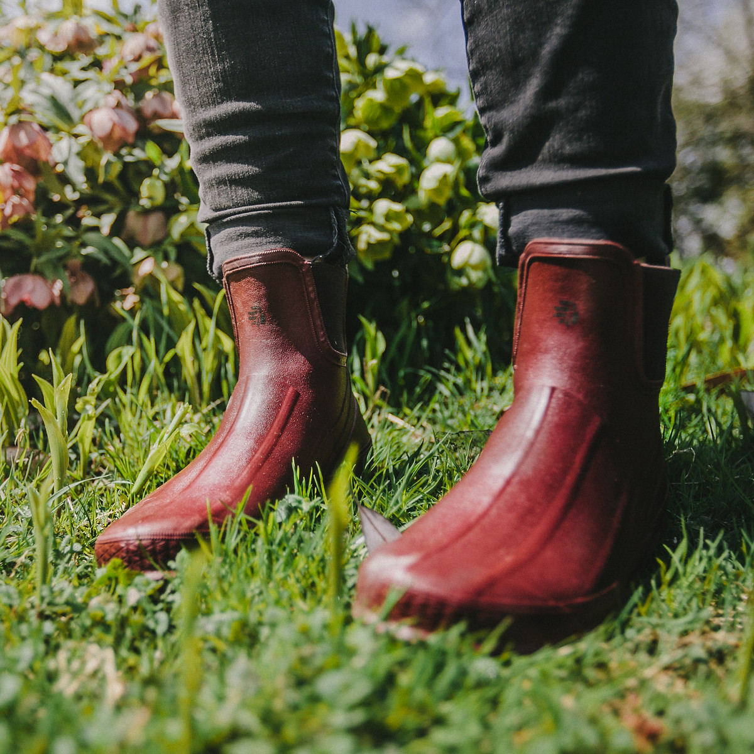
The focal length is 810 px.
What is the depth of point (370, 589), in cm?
47.5
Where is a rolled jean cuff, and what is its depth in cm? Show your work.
Pixel: (589, 216)
Opposite edges: (501, 221), (671, 212)
Size in pixels = sqrt((671 - 501)^2 + (221 - 212)^2) = 170 px
Real size: about 11.2 cm
Distance = focal length * real size / size in pixels = 810 * 11.2 / 170 = 53.4 cm
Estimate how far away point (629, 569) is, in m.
0.517
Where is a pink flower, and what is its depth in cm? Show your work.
Pixel: (68, 38)
Opposite edges: (37, 37), (95, 41)
Size in pixels = sqrt((95 - 37)^2 + (41 - 37)^2) = 58 px
Real size: about 7.2 cm
Distance = focal length * real size / size in pixels = 810 * 7.2 / 58 = 100.6 cm
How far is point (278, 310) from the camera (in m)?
0.610
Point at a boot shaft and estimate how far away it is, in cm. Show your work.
Pixel: (592, 321)
Opposite edges: (525, 252), (658, 391)
Size in pixels = sqrt((658 - 525)^2 + (391 - 252)^2) = 192 px
Real size: about 12.7 cm
Distance = focal length * real size / size in pixels = 810 * 12.7 / 192 = 53.6 cm
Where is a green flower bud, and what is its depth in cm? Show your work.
Pixel: (403, 82)
Opposite edges: (393, 106), (411, 60)
Size in pixels = sqrt((411 - 393)^2 + (106 - 60)^2) = 49 px
Real size: about 5.9 cm
Distance = focal length * real size / size in pixels = 810 * 5.9 / 49 = 97.5 cm
